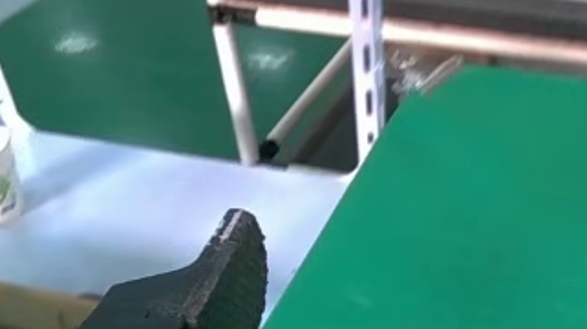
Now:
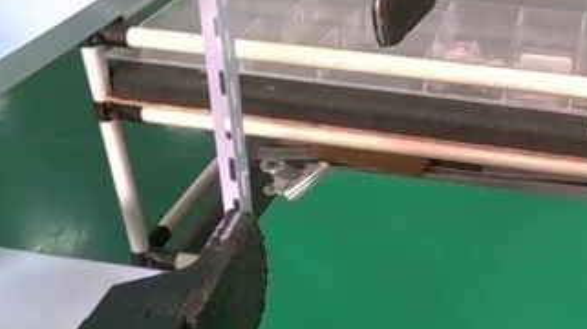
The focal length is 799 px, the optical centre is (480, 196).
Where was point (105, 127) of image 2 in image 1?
[218, 31]
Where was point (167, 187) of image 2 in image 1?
[265, 110]
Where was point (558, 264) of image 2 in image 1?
out of view
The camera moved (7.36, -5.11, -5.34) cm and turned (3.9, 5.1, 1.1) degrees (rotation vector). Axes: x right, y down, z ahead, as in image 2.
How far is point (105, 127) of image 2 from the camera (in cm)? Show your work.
Match in image 1: (218, 31)
Lens distortion: small
With the camera's turn undone = (218, 31) rotated by (-3.9, -5.1, -1.1) degrees = (138, 88)
Parallax in y = 88 - 127 = -39 px
Pixels from centre = 88 - 196 = -108 px
Depth = (focal length * move down - pixels from centre * move ahead) / parallax = (799 * (-5.11) - (-108) * (-5.34)) / (-39) = (-4082.89 - 576.72) / (-39) = -4659.61 / (-39) = 119.5 cm
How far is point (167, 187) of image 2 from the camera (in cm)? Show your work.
Match in image 1: (265, 110)
Lens distortion: small
With the camera's turn undone = (265, 110) rotated by (-3.9, -5.1, -1.1) degrees = (187, 168)
Parallax in x = 187 - 167 = 20 px
Pixels from centre = 187 - 480 = -293 px
Depth = (focal length * move right - pixels from centre * move ahead) / parallax = (799 * 7.36 - (-293) * (-5.34)) / 20 = (5880.64 - 1564.62) / 20 = 4316.02 / 20 = 215.8 cm
